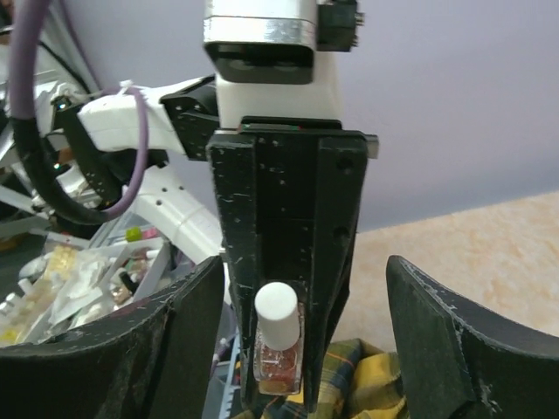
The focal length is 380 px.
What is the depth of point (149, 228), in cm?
90.1
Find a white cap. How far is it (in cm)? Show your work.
Position in the image: (276, 298)
Edges: (258, 320), (297, 312)
Size in pixels = √((297 - 258)² + (320 - 312)²) = 40 px
Real size ≈ 1.4 cm
Distance = focal length × real size / size in pixels = 380 × 1.4 / 40 = 13.3 cm
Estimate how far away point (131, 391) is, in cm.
7.2
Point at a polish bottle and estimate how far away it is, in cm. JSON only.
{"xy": [279, 336], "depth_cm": 14.6}
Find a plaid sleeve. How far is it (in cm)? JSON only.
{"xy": [361, 392], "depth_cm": 39.0}
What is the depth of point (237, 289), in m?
0.17
